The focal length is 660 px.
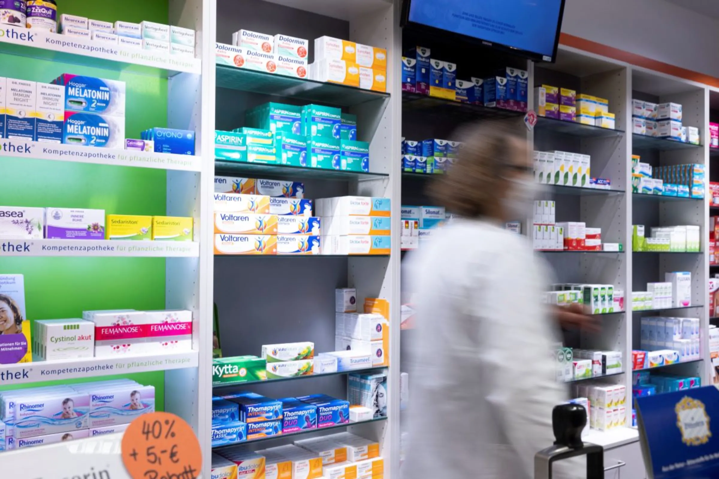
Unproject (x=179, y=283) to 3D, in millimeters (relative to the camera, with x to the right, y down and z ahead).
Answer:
(-808, 198, 2973)

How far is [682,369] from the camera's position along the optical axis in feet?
17.3

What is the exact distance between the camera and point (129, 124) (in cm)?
306

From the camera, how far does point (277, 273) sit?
355 cm

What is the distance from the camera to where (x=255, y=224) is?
3006mm

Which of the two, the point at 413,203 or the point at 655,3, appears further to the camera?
the point at 655,3

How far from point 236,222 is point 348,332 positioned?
3.27ft

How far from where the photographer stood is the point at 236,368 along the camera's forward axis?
2973mm

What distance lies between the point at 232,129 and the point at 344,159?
61 cm

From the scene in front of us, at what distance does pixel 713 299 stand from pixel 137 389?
4787 mm

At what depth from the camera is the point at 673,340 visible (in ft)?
16.5

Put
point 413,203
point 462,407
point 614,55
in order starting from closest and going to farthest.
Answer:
point 462,407 → point 413,203 → point 614,55

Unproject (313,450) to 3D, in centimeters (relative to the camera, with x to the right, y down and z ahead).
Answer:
(-23, 107, 334)

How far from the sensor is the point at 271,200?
316cm

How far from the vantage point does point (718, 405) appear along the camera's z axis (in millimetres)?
2557

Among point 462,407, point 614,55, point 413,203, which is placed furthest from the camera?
point 614,55

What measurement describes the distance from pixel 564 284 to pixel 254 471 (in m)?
2.56

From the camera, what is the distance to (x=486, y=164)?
1.98 m

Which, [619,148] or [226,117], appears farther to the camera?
[619,148]

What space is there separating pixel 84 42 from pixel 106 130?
344mm

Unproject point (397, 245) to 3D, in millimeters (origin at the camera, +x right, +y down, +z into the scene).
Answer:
(198, 31, 3479)

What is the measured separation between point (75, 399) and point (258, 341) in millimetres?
1120

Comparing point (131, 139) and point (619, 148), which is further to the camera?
point (619, 148)
